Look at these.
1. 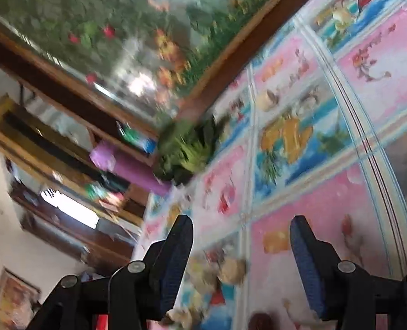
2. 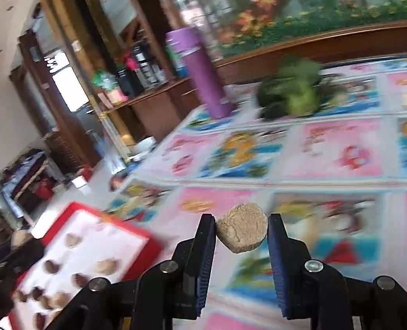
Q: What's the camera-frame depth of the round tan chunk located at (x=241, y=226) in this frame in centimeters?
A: The range from the camera to the round tan chunk located at (x=241, y=226) is 11.8 cm.
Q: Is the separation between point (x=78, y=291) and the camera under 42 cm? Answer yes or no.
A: Yes.
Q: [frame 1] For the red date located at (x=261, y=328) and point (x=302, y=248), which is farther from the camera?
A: When the red date located at (x=261, y=328) and point (x=302, y=248) are compared by camera distance, the farther is the red date located at (x=261, y=328).
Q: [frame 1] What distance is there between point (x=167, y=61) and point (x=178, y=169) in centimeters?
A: The actual distance between point (x=167, y=61) and point (x=178, y=169) is close to 100.6 cm.
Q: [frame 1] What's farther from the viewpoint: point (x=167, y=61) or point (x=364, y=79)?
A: Of the two, point (x=167, y=61) and point (x=364, y=79), the farther is point (x=167, y=61).
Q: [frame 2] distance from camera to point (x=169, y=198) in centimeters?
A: In camera coordinates, point (x=169, y=198) has a depth of 36.6 cm.
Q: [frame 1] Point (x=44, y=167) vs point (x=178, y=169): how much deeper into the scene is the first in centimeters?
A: The depth gap between point (x=178, y=169) and the farther point (x=44, y=167) is 154.3 cm.
